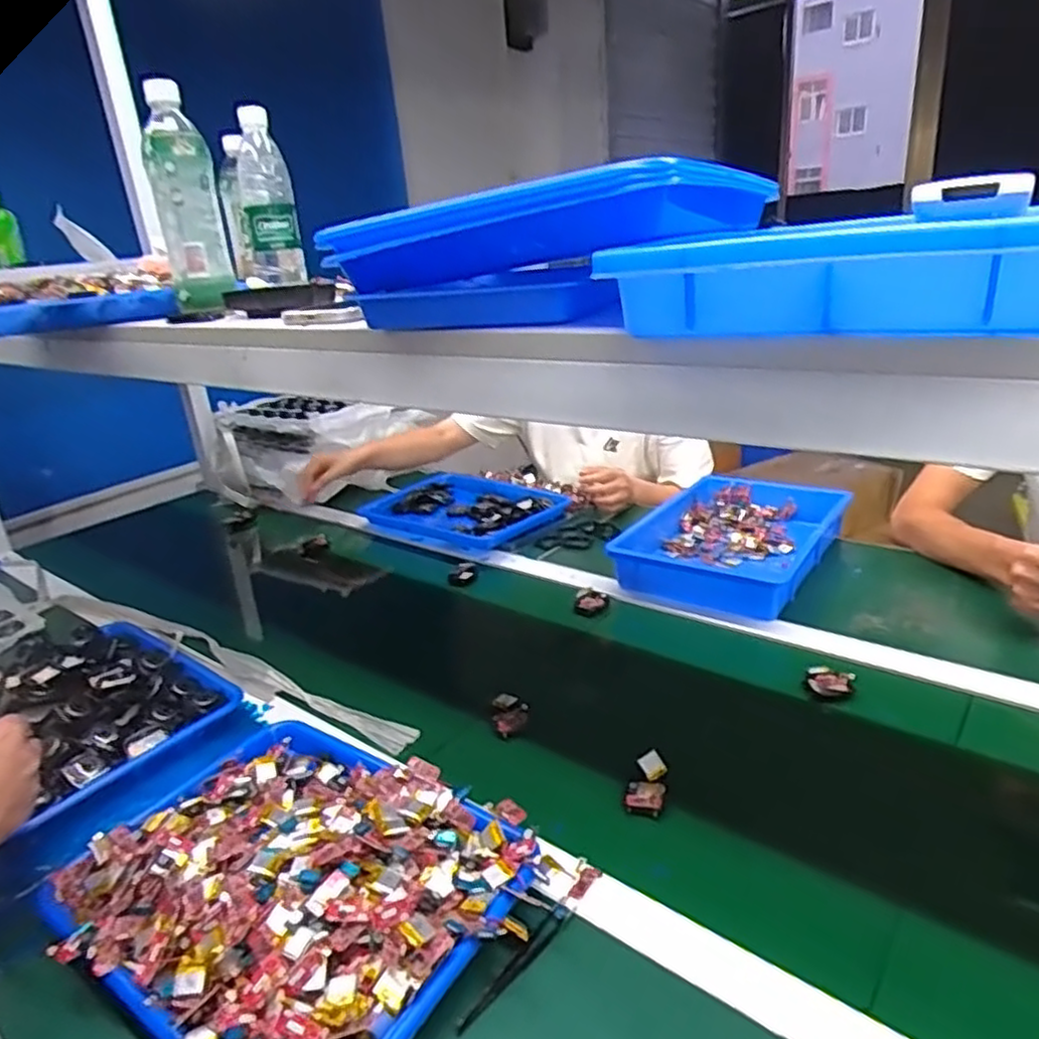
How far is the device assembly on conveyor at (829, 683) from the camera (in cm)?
75.8
